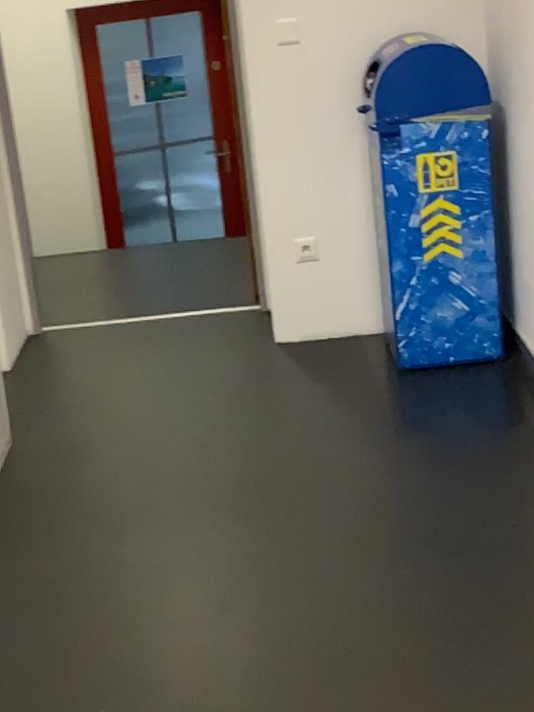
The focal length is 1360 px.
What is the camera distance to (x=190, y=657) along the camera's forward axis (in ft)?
9.84

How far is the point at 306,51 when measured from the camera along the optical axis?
4708 mm

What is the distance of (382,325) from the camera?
4988mm

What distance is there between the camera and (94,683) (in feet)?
9.63

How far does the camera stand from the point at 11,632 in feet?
10.4

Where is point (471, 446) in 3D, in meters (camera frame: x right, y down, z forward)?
(0.59, 0.26, 4.00)

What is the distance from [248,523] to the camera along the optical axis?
3601 mm

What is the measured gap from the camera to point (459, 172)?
4379 mm

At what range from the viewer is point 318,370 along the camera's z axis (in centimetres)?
471

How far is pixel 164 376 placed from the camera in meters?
4.76
